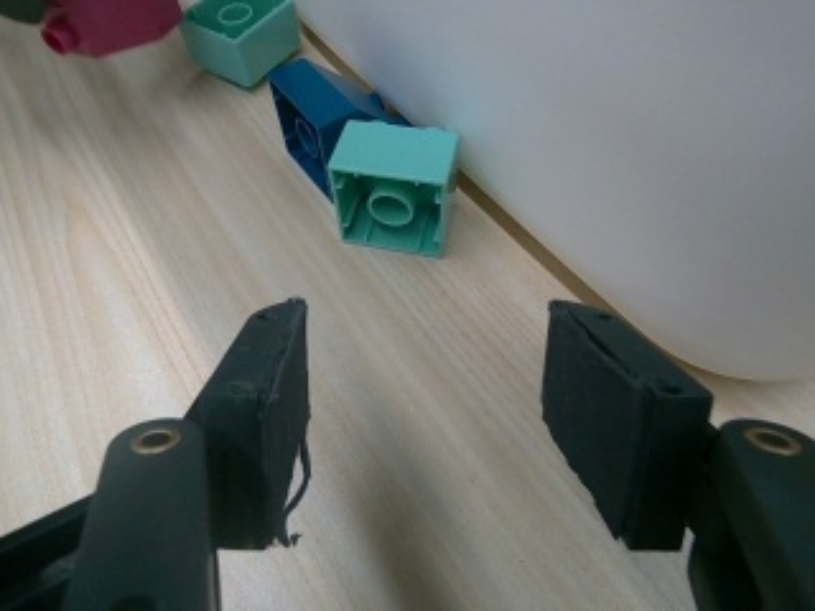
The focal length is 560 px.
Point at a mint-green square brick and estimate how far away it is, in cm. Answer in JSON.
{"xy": [393, 159], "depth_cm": 14.4}
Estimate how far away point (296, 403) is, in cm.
8.9
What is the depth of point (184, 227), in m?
0.178
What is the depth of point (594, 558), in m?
0.120
